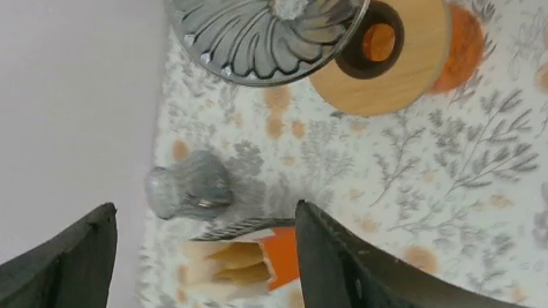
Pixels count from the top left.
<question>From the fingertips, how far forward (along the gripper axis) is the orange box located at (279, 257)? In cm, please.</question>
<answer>15.0</answer>
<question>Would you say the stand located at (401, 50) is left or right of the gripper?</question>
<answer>right</answer>
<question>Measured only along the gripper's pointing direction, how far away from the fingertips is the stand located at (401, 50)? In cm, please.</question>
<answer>19.6</answer>
